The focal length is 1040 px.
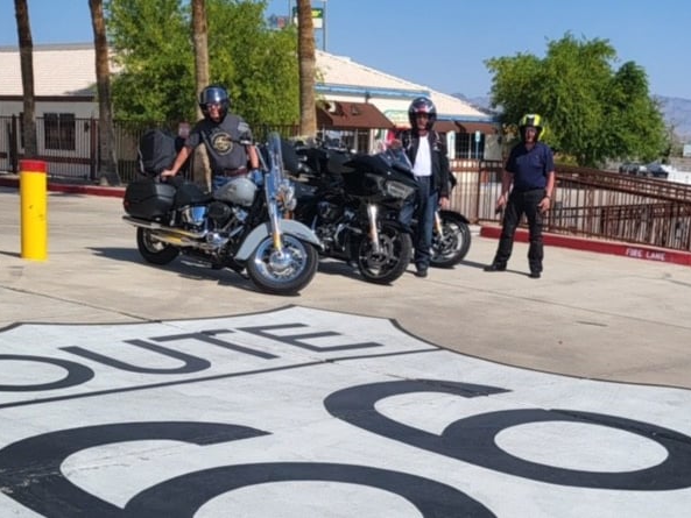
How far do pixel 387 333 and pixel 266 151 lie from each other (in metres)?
2.64

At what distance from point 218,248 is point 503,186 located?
159 inches

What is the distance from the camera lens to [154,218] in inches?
424

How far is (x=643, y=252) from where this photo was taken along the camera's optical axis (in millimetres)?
14933

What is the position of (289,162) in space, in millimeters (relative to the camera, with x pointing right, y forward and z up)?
(-581, 10783, 1005)

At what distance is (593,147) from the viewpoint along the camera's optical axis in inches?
1987

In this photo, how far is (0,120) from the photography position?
37.5 m

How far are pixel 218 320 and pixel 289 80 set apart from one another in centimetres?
2419

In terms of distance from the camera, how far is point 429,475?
4983 mm

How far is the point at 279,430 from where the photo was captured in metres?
5.59

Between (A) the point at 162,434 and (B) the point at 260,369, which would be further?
(B) the point at 260,369

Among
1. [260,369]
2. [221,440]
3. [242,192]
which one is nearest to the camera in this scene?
[221,440]

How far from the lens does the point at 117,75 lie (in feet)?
112

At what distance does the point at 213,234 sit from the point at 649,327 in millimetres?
4230

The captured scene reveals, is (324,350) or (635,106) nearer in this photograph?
(324,350)

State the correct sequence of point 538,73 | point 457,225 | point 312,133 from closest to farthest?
1. point 457,225
2. point 312,133
3. point 538,73

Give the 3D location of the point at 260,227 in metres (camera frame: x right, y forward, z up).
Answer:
(-0.80, 9.74, 0.30)

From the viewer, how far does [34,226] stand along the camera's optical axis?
442 inches

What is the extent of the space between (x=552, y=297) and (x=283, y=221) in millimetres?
3110

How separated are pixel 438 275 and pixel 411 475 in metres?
7.14

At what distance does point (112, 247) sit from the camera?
43.7ft

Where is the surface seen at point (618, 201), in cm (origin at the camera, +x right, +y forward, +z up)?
(547, 2081, 115)
